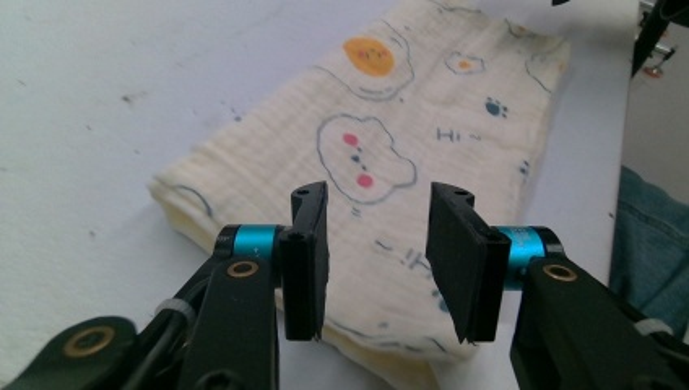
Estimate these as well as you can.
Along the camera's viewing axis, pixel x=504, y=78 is 10.4 in out.
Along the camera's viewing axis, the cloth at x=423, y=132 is 8.4 in out.
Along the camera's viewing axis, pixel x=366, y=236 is 6.4 in out.
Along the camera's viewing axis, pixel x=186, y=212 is 5.8 in out.
